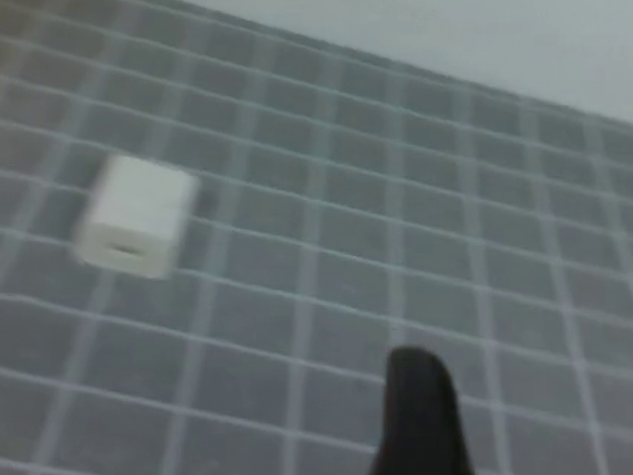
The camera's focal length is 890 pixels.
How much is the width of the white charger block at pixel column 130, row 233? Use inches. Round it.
Somewhere near 2 inches.
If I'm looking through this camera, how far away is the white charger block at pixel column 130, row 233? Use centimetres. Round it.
Estimated at 41 centimetres.
